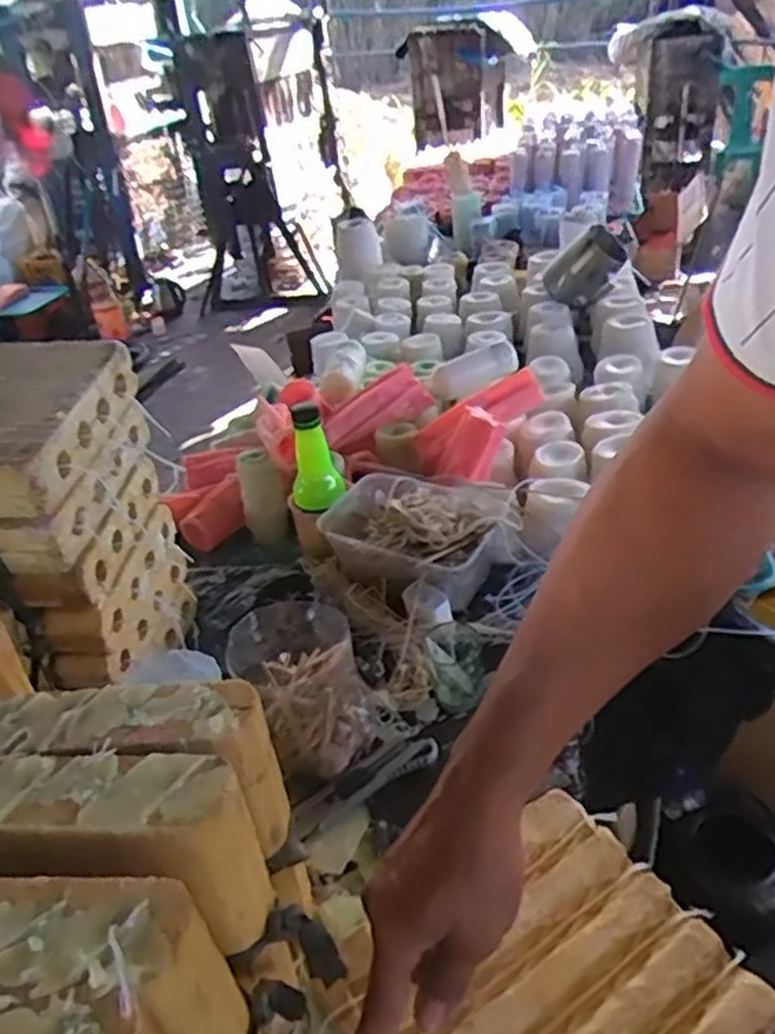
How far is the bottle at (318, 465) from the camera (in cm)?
84.5
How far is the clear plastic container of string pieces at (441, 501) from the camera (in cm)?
81.6
